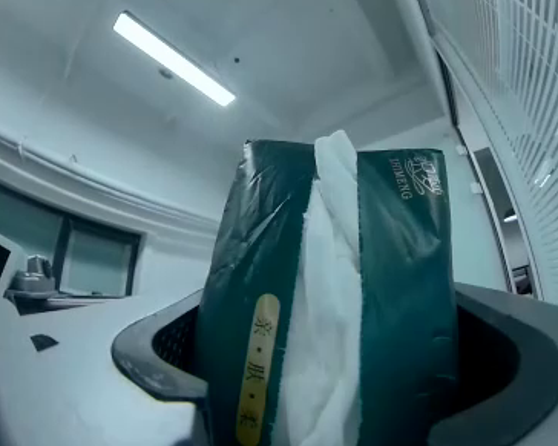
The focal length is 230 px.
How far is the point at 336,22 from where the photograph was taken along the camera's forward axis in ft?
5.428

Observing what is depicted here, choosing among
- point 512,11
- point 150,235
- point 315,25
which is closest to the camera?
point 512,11

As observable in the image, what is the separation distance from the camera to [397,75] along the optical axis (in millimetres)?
2059

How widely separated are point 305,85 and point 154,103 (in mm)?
1961

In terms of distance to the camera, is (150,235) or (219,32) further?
(150,235)

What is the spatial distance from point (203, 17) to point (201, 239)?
2.676 metres

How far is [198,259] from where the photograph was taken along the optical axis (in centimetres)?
323.3

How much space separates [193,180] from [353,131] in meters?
2.221

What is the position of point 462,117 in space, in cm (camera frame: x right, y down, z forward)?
(143.9, -79.4, 133.7)

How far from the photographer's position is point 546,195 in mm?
343

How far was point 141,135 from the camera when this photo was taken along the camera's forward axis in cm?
267.2

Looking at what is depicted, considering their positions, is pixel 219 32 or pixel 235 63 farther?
pixel 235 63

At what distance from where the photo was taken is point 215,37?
1.878 metres

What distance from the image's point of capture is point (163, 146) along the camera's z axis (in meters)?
2.879

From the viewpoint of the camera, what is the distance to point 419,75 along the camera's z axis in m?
1.869

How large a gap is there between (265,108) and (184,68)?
1239 mm

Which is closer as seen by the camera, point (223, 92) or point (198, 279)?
point (223, 92)

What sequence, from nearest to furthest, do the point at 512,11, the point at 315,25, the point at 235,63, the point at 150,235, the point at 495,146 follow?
the point at 512,11 < the point at 495,146 < the point at 315,25 < the point at 235,63 < the point at 150,235

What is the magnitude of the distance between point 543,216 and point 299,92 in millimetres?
2777

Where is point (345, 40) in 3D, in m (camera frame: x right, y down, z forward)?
(0.621, -1.861, 1.838)

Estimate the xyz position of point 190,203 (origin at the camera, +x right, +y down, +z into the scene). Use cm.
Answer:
(-118.5, -23.8, 313.1)

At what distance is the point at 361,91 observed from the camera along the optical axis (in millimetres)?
2376

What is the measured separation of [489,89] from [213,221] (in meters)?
2.923
